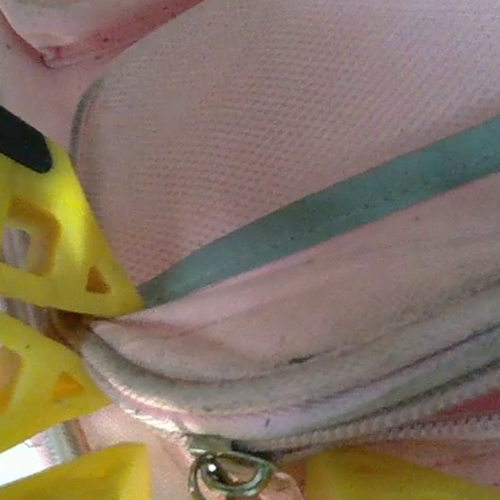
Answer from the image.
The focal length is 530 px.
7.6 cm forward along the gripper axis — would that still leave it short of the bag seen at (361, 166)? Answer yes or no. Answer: No.
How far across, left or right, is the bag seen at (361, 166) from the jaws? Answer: Right 2.6 cm.
